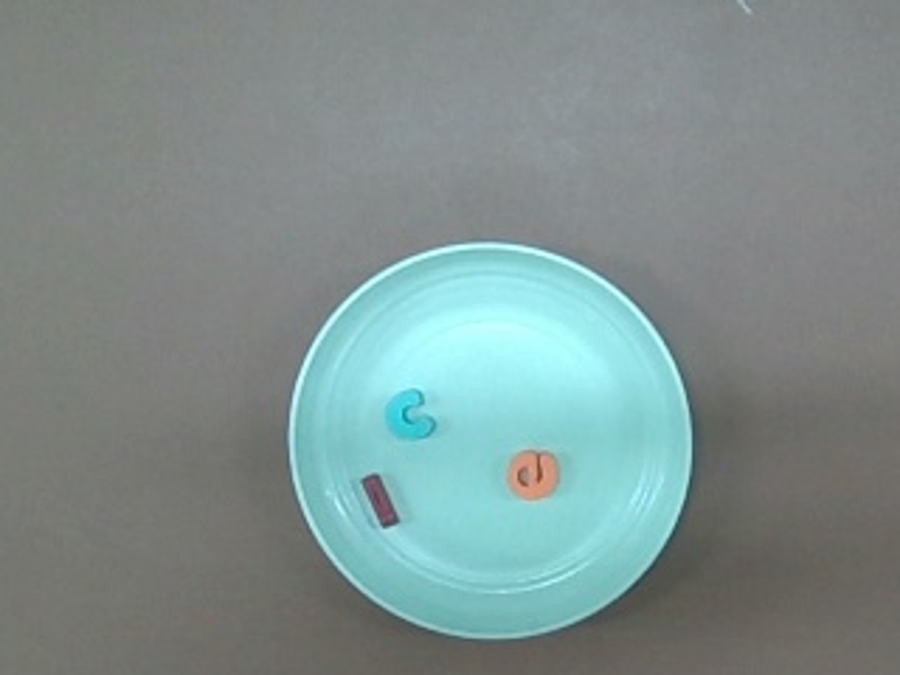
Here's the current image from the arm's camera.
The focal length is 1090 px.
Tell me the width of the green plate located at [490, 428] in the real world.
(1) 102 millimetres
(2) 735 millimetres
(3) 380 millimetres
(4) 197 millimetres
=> (4) 197 millimetres
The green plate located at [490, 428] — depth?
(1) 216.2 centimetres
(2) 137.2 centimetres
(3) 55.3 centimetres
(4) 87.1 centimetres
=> (3) 55.3 centimetres
